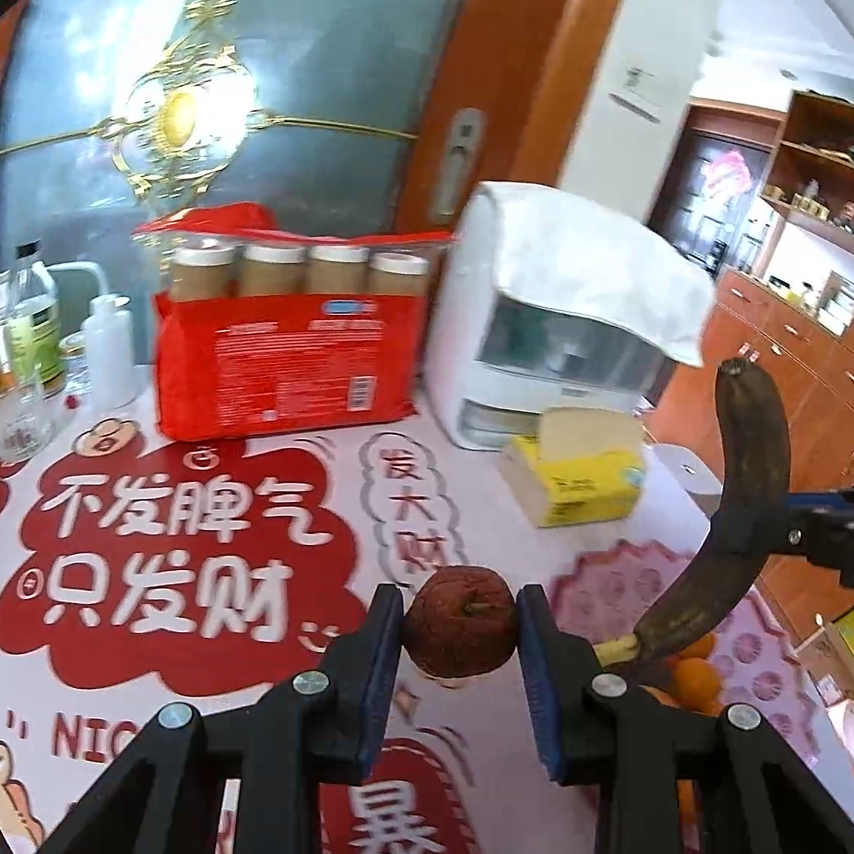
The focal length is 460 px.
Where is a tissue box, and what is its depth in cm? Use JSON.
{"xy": [559, 485], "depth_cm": 43.4}
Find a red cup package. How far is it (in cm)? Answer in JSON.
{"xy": [284, 331], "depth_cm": 38.7}
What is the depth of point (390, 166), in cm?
46.1
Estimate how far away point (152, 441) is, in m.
0.399
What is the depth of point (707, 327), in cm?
181.6
